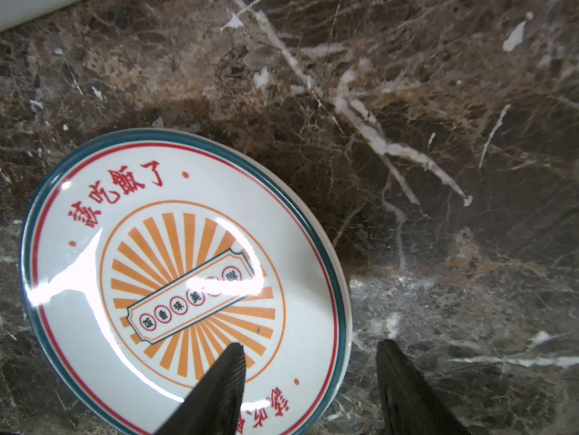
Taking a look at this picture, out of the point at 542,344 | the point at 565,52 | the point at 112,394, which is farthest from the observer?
the point at 112,394

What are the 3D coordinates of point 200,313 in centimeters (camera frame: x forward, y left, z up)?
(14.5, 5.0, -5.1)

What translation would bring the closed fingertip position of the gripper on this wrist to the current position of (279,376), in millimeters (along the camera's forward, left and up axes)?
(46, 13, -35)

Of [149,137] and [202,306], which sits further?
[202,306]

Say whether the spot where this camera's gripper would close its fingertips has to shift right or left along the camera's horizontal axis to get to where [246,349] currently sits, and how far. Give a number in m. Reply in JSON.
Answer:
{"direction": "left", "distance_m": 0.032}

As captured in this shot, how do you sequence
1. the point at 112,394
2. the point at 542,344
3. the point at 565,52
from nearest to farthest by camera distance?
the point at 565,52
the point at 542,344
the point at 112,394

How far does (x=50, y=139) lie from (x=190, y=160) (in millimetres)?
103

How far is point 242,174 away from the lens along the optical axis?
0.362 feet

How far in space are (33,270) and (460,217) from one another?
0.750 ft

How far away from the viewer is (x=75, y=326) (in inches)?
6.21

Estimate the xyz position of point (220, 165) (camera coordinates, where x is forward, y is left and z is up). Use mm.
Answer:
(112, 30, 22)

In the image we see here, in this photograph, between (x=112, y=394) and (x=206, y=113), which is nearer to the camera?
(x=206, y=113)

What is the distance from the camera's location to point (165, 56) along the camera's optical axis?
13.0 centimetres

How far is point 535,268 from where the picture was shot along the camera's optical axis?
0.112 meters

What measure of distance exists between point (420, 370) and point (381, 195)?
0.331 feet

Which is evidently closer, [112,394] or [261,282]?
[261,282]

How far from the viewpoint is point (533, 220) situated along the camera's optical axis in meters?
0.107

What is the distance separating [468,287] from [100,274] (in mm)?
206

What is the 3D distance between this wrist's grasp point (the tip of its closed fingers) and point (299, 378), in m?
0.052

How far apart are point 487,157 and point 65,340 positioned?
9.87 inches

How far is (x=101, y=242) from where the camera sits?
0.146 meters

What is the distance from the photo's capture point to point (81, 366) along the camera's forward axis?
0.527ft

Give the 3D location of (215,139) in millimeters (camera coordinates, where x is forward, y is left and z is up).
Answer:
(133, 39, 39)

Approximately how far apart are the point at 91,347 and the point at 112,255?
59mm

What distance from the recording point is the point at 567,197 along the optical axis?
102 millimetres

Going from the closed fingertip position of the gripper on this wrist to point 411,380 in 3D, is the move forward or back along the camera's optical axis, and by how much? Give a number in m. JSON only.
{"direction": "back", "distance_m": 0.026}

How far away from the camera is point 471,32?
9.8 cm
